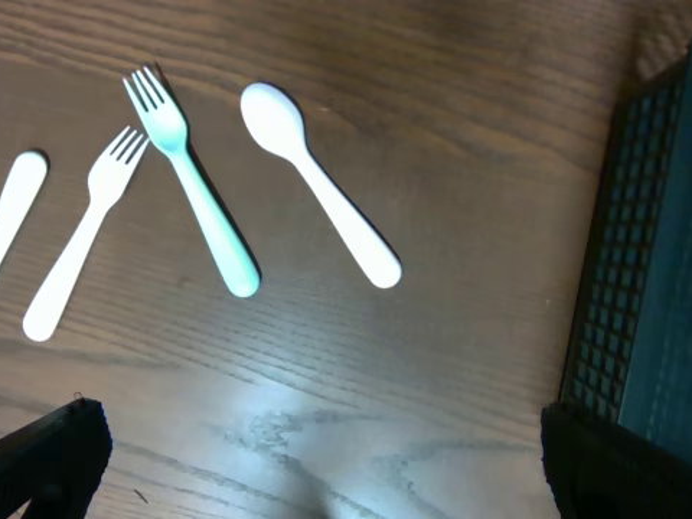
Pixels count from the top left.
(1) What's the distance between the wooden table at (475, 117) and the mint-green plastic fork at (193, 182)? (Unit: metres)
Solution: 0.189 meters or so.
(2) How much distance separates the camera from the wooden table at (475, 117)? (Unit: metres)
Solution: 0.308 meters or so.
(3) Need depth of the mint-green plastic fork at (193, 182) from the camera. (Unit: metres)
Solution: That's 0.304 meters.
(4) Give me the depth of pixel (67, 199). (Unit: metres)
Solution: Close to 0.307 meters.
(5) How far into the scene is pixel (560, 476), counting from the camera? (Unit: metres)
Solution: Pixel (560, 476) sits about 0.091 meters away.
